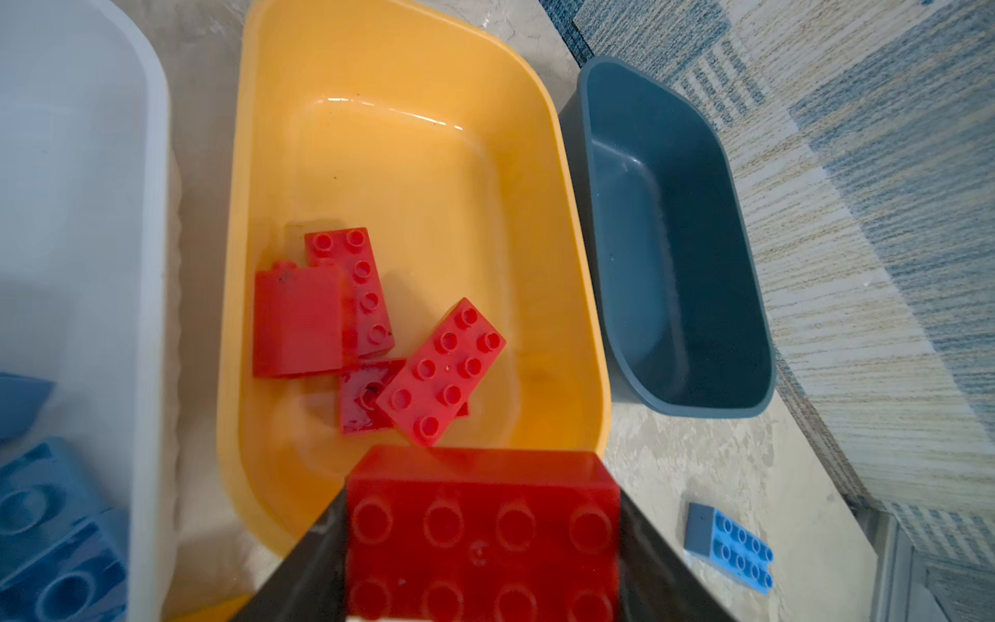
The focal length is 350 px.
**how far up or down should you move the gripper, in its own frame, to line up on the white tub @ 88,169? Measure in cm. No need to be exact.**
The TCP, moving up or down in the tool frame to center on the white tub @ 88,169, needs to go 7 centimeters up.

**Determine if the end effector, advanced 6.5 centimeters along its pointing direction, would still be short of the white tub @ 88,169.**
Yes

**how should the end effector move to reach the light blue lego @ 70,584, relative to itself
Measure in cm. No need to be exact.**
You'd move 13 centimeters left, 4 centimeters down and 0 centimeters forward.

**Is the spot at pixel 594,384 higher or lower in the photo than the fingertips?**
The spot at pixel 594,384 is higher in the photo.

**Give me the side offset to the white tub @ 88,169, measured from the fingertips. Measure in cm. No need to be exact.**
Just about 17 centimeters left.

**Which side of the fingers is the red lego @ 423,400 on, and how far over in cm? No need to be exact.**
About 2 centimeters left.

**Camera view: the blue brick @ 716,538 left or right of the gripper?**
Confirmed: right.

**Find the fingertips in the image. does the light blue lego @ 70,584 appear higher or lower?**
The light blue lego @ 70,584 is lower in the image.

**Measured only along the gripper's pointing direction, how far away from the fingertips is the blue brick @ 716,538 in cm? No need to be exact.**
9 centimeters.

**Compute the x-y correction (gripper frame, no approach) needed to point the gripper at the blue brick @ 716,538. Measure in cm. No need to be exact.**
In the gripper's frame, pointing the fingers straight at the blue brick @ 716,538 calls for a shift of 17 centimeters right and 16 centimeters down.

